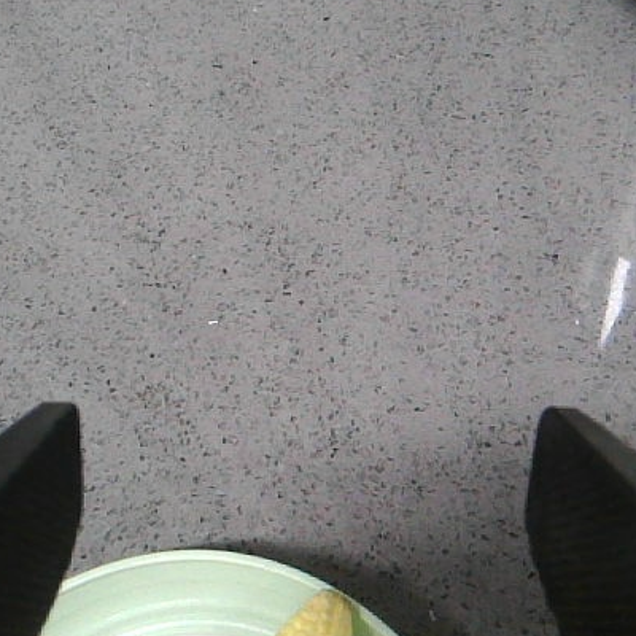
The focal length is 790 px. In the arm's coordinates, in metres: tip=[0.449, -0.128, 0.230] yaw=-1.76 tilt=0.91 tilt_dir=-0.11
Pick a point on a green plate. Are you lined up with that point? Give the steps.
Green plate: at (177, 609)
Going straight down, the gripper lands at: (348, 594)
Gap right in the image ≈ -0.054 m
Gap up in the image ≈ -0.001 m
Image right, in the arm's axes = (cos(yaw), sin(yaw)) = (cos(-1.76), sin(-1.76)) = (-0.188, -0.982)
Image up, in the arm's axes = (-sin(yaw), cos(yaw)) = (0.982, -0.188)
Move = gap right * image right + gap up * image up = -0.054 * (-0.188, -0.982) + (-0.001) * (0.982, -0.188) = (0.009, 0.053) m
Goal = tip + move = (0.449, -0.128) + (0.009, 0.053) = (0.458, -0.075) m
Distance to move = sqrt(0.009^2 + 0.053^2) = 0.054 m
Lined up (within 0.02 m)? 0.054 >= 0.02, so no
